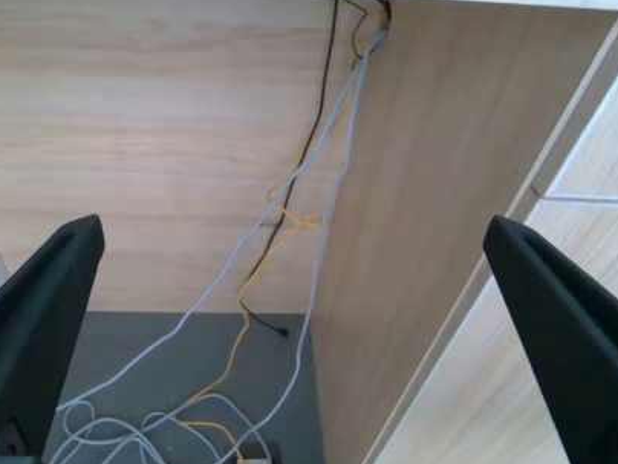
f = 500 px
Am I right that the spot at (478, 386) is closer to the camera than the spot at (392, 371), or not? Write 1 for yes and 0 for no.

1

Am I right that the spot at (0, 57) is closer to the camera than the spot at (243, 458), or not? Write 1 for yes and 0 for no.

1

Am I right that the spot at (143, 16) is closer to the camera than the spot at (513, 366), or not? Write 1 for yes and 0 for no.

0

